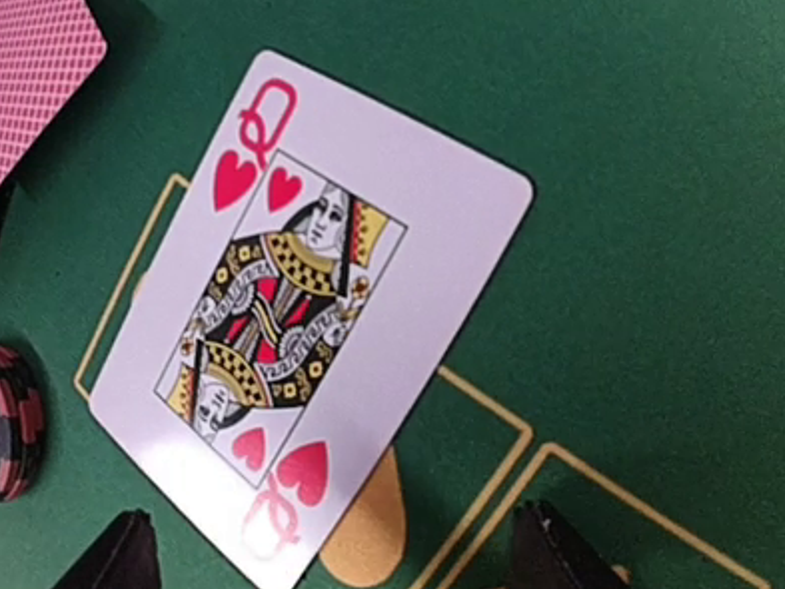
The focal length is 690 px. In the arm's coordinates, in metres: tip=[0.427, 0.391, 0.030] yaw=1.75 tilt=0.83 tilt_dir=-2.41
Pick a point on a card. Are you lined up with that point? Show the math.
Card: pixel (338, 234)
Where the gripper would land if lowered vertically: (380, 525)
Gap right in the image ≈ -0.006 m
Gap up in the image ≈ 0.050 m
Image right, in the arm's axes = (cos(yaw), sin(yaw)) = (cos(1.75), sin(1.75)) = (-0.178, 0.984)
Image up, in the arm's axes = (-sin(yaw), cos(yaw)) = (-0.984, -0.178)
Move = gap right × image right + gap up × image up = -0.006 × (-0.178, 0.984) + 0.050 × (-0.984, -0.178) = (-0.048, -0.015) m
Goal = tip + move = (0.427, 0.391) + (-0.048, -0.015) = (0.379, 0.376) m
Length of the move = √((-0.048)² + (-0.015)²) = 0.050 m
Lined up (within 0.02 m)? 0.050 ≥ 0.02, so no
